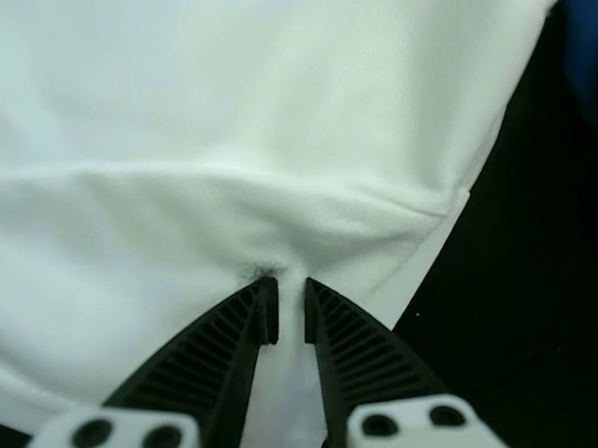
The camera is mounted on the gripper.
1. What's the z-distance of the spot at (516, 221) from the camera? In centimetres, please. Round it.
about 13 cm
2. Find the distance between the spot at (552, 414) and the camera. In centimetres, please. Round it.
about 14 cm
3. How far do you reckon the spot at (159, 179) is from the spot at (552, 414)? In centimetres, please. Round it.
about 15 cm
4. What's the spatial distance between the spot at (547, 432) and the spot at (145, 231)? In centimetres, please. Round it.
about 15 cm
